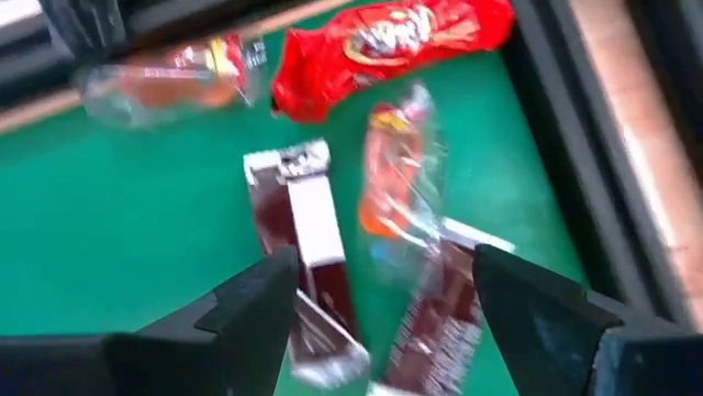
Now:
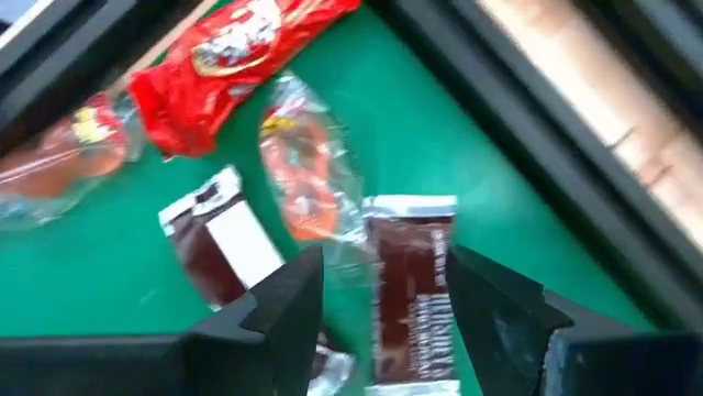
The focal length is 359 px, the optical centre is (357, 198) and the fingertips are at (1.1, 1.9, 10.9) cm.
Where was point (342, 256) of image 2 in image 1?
[402, 259]
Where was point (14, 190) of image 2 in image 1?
[127, 87]
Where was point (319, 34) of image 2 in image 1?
[451, 60]
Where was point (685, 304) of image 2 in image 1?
out of view
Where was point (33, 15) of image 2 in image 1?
out of view
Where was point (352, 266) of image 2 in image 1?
[408, 269]
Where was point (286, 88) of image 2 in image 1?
[410, 95]
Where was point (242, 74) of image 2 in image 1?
[375, 67]
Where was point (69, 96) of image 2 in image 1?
[210, 23]
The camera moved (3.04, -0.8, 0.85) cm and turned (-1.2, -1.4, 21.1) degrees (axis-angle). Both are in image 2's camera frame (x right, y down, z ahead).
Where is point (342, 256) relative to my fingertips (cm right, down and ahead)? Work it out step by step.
In image 1: (402, 259)
Lens distortion: small
Without the rotation = (402, 259) rotated by (1.2, 1.4, -21.1) degrees = (428, 230)
Shift in x = 428 - 342 = 86 px
Pixels from centre = 428 - 357 = 71 px
Depth = (focal length * move right - pixels from centre * move ahead) / shift = (359 * 3.04 - 71 * 0.85) / 86 = (1091.36 - 60.35) / 86 = 1031.01 / 86 = 12.0 cm
Right of the camera = (x - centre x) * depth / focal length = (342 - 357) * 12.0 / 359 = -0.5 cm
Down from the camera = (y - centre y) * depth / focal length = (256 - 198) * 12.0 / 359 = 1.9 cm
From the fingertips = (right, down, depth) - fingertips = (-0.5, 1.9, 12.0) - (1.1, 1.9, 10.9) = (-1.6, 0.0, 1.1) cm
Between the fingers? maybe
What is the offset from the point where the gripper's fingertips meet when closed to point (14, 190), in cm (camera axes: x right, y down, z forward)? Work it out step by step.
In image 1: (127, 87)
Lens distortion: small
Without the rotation = (127, 87) rotated by (1.2, 1.4, -21.1) degrees = (113, 169)
Shift in x = 113 - 14 = 99 px
Pixels from centre = 113 - 357 = -244 px
Depth = (focal length * move right - pixels from centre * move ahead) / shift = (359 * 3.04 - (-244) * 0.85) / 99 = (1091.36 - (-207.4)) / 99 = 1298.76 / 99 = 13.1 cm
Right of the camera ~ -12.7 cm
Down from the camera ~ -0.3 cm
From the fingertips = (right, down, depth) - fingertips = (-12.7, -0.3, 13.1) - (1.1, 1.9, 10.9) = (-13.8, -2.2, 2.2) cm
Between the fingers? no
